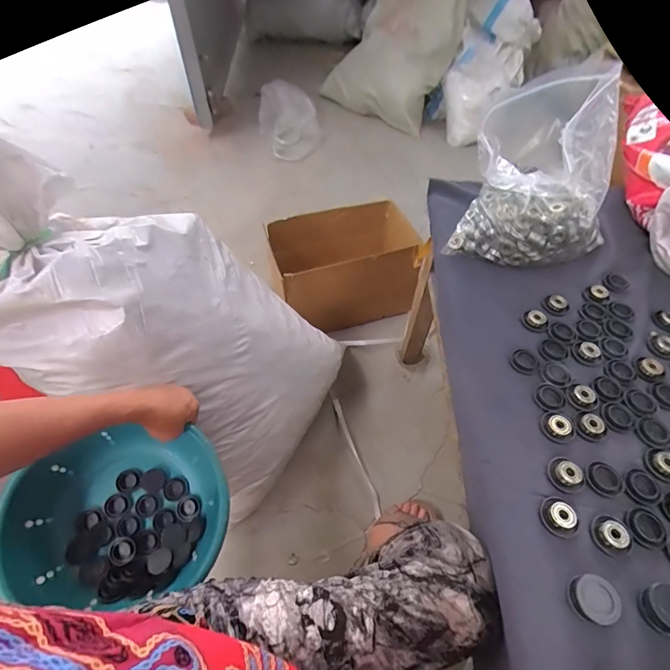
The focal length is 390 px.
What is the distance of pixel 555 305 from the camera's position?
50.9 cm

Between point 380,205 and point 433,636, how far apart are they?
3.288ft

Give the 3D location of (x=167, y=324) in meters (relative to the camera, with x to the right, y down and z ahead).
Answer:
(-0.233, -0.015, 0.540)

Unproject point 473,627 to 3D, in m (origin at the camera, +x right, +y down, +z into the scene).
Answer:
(0.125, 0.263, 0.348)

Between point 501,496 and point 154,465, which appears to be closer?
point 501,496

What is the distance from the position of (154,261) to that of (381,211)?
0.745m

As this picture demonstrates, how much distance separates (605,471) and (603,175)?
34.9 cm

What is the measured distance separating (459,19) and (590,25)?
0.771 metres

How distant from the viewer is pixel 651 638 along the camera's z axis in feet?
0.995

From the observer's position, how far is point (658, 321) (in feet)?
1.632

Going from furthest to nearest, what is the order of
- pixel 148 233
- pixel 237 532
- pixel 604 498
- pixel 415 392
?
pixel 415 392 → pixel 237 532 → pixel 148 233 → pixel 604 498

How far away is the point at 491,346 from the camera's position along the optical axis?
1.545 ft

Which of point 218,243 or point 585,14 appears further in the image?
point 585,14

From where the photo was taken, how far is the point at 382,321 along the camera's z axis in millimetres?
1120

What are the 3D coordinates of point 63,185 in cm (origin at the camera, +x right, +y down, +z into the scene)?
(-40.4, -22.3, 57.7)

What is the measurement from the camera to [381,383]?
1.006 m

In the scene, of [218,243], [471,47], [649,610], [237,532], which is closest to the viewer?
[649,610]

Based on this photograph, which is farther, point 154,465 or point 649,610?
point 154,465

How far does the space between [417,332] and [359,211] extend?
1.320 feet

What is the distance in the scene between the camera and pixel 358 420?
95.4 cm

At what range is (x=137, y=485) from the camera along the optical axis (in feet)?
1.846

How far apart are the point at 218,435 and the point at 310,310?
1.566ft

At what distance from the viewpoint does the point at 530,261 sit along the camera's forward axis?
1.758 feet
